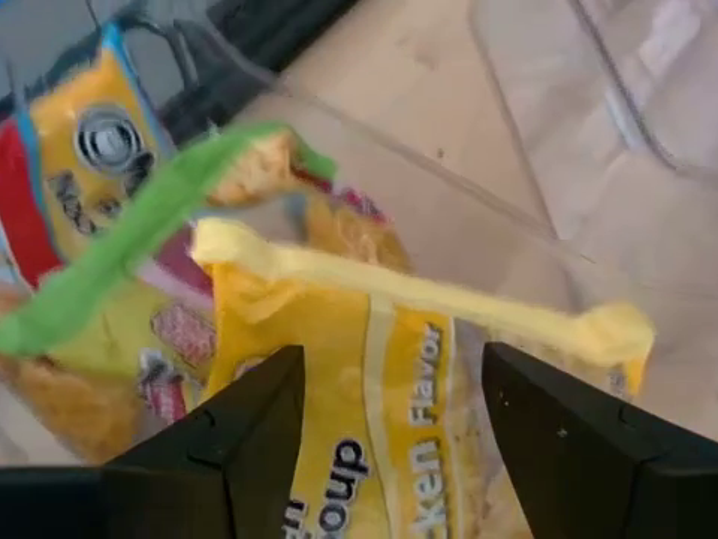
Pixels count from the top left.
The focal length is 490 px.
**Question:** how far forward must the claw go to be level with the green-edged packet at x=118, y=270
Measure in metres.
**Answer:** 0.019

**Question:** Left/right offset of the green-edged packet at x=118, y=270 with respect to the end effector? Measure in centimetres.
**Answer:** 6.8 to the left

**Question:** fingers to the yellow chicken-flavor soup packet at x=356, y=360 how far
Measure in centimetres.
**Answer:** 0.8

